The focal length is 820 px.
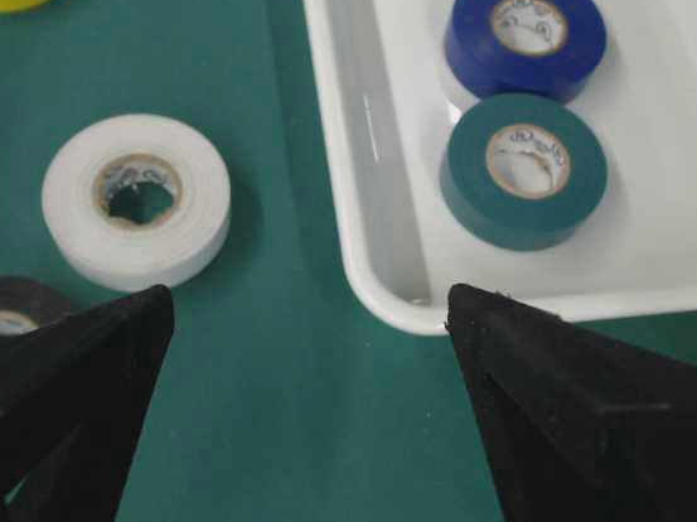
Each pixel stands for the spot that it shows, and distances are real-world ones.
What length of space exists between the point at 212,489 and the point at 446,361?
0.11m

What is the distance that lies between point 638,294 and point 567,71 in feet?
0.40

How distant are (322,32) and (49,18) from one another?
141 millimetres

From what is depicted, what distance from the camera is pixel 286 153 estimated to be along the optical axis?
0.38m

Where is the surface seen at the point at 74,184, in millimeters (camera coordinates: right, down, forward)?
(-111, -31, 329)

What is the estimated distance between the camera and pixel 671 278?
366mm

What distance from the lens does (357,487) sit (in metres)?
0.31

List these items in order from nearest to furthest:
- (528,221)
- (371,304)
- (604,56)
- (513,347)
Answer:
(513,347) < (371,304) < (528,221) < (604,56)

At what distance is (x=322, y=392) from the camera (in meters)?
0.33

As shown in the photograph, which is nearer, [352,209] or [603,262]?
[352,209]

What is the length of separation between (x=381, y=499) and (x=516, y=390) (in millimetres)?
207

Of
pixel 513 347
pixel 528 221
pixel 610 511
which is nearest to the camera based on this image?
pixel 610 511

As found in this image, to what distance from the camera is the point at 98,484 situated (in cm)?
12.0

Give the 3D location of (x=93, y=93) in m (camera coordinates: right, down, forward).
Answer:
(-0.118, -0.077, 0.378)

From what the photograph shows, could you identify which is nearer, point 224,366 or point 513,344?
point 513,344

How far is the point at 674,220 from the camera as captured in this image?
38.0cm

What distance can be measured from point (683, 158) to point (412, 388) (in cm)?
17.9

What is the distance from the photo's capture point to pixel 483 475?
0.32 m

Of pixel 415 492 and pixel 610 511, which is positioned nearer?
pixel 610 511

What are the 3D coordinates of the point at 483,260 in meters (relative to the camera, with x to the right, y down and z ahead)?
(0.059, 0.000, 0.360)

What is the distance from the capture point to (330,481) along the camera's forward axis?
31.2cm

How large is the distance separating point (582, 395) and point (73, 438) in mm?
76

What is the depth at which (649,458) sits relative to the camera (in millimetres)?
80
